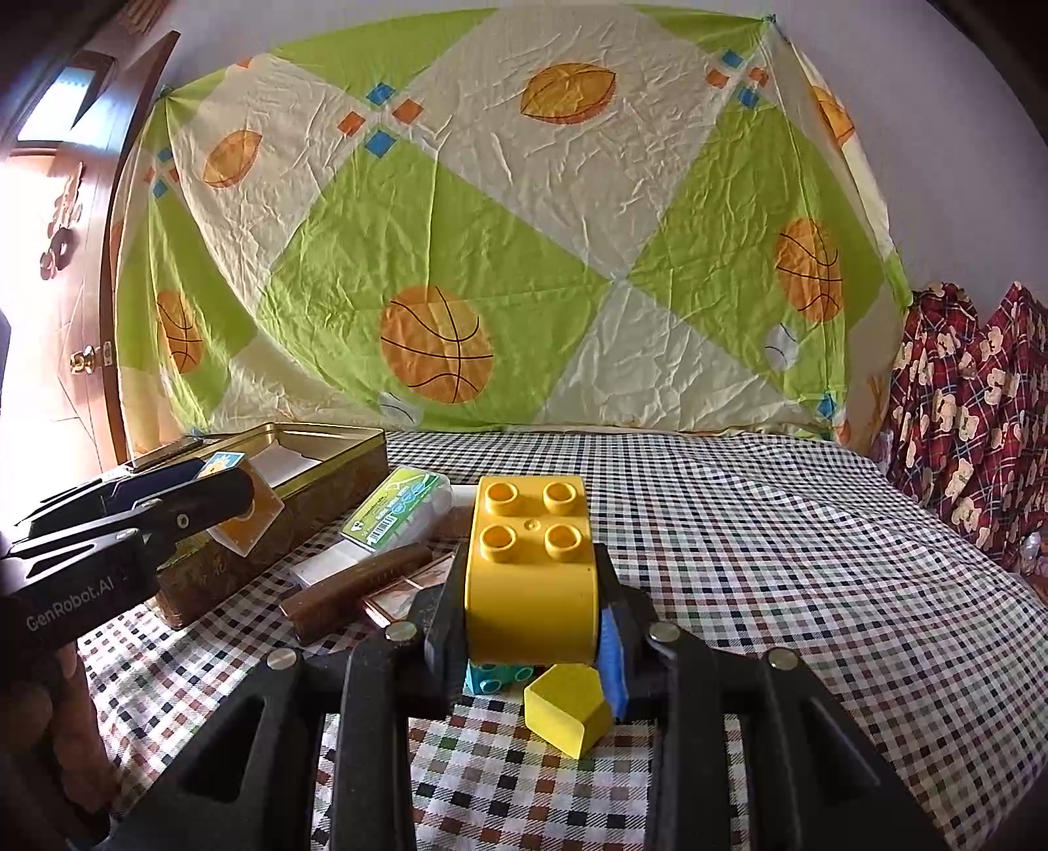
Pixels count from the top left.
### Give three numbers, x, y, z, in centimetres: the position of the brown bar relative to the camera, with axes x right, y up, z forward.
[-9.4, -7.8, 19.6]

